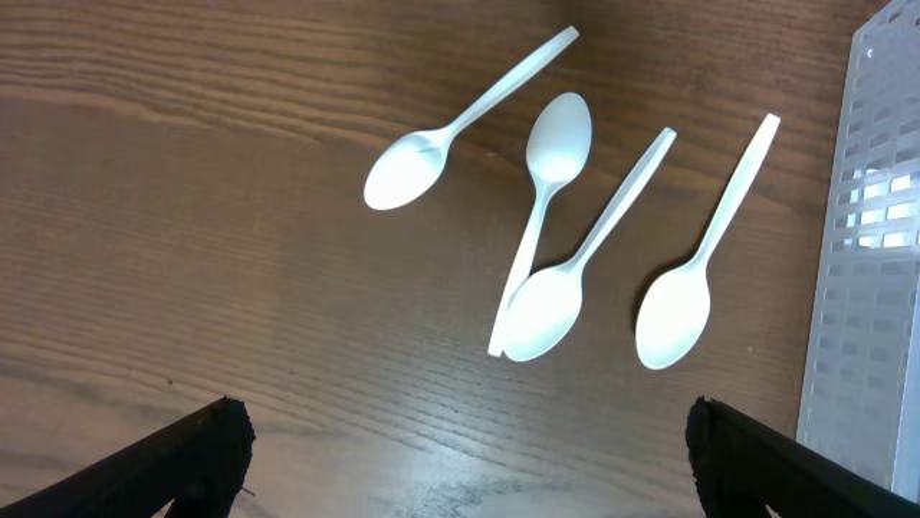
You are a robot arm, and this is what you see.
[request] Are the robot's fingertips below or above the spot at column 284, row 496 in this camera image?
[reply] The robot's fingertips appear above the spot at column 284, row 496 in the camera image.
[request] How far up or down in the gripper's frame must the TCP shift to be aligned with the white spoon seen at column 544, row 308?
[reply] Move the gripper 7.6 cm down.
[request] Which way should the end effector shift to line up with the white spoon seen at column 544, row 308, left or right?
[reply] Right, judging by the image.
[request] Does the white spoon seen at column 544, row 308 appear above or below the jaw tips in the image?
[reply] The white spoon seen at column 544, row 308 appears above the jaw tips in the image.
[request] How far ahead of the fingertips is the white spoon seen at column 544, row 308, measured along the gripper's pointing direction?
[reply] About 16.6 cm.
